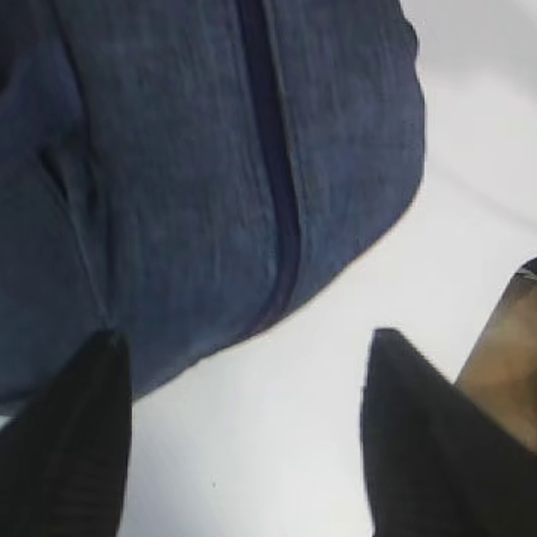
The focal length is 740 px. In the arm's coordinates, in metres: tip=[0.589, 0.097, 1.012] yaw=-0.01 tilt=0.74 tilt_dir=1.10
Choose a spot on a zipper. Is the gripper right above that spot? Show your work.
Zipper: pixel (288, 227)
Where the gripper would land: (44, 392)
Error right in the picture ≈ 0.029 m
Error up in the picture ≈ 0.037 m
Picture right, in the arm's axes = (cos(yaw), sin(yaw)) = (cos(-0.01), sin(-0.01)) = (1.000, -0.010)
Picture up, in the arm's axes = (-sin(yaw), cos(yaw)) = (0.010, 1.000)
Move = error right × picture right + error up × picture up = 0.029 × (1.000, -0.010) + 0.037 × (0.010, 1.000) = (0.029, 0.037) m
New position = tip + move = (0.589, 0.097) + (0.029, 0.037) = (0.618, 0.134) m
Distance to move = √(0.029² + 0.037²) = 0.047 m
Lined up (within 0.02 m)? 0.047 ≥ 0.02, so no
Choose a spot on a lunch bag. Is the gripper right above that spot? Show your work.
Lunch bag: pixel (135, 60)
Where the gripper would land: (44, 392)
Error right in the picture ≈ -0.013 m, after correcting for the viewing angle (in raw pixels, the point is right of the landing spot)
Error up in the picture ≈ 0.071 m
Picture right, in the arm's axes = (cos(yaw), sin(yaw)) = (cos(-0.01), sin(-0.01)) = (1.000, -0.010)
Picture up, in the arm's axes = (-sin(yaw), cos(yaw)) = (0.010, 1.000)
Move = error right × picture right + error up × picture up = -0.013 × (1.000, -0.010) + 0.071 × (0.010, 1.000) = (-0.012, 0.071) m
New position = tip + move = (0.589, 0.097) + (-0.012, 0.071) = (0.577, 0.168) m
Distance to move = √((-0.012)² + 0.071²) = 0.072 m
Lined up (within 0.02 m)? 0.072 ≥ 0.02, so no
